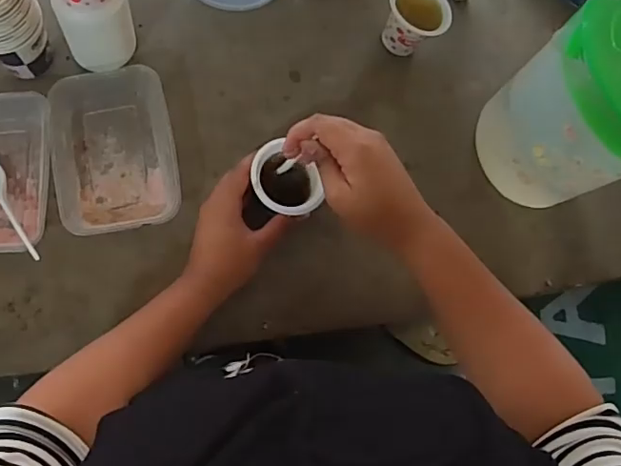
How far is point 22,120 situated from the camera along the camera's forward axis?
1.882ft

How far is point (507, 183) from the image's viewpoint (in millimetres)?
643

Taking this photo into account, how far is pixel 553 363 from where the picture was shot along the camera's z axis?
432 mm

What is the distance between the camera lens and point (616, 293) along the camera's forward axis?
3.267 feet

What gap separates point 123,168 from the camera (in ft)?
1.923

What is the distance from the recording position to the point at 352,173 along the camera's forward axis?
45.2 cm

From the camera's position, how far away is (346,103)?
0.664 m
